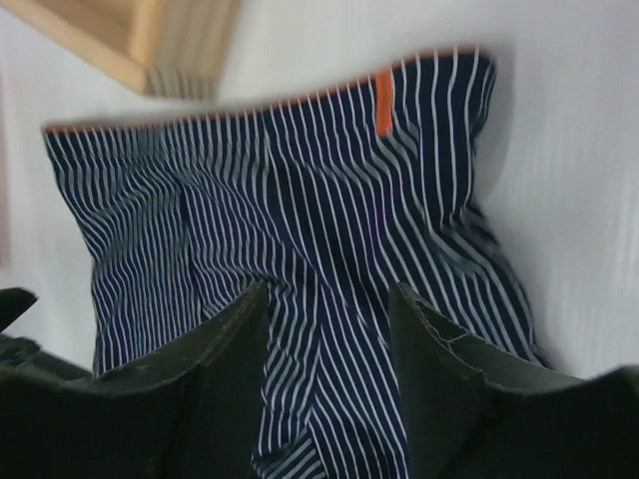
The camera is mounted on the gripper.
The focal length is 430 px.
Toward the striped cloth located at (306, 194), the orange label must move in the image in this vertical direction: down.
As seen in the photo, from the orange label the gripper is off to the left.
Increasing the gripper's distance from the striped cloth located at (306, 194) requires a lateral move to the right.
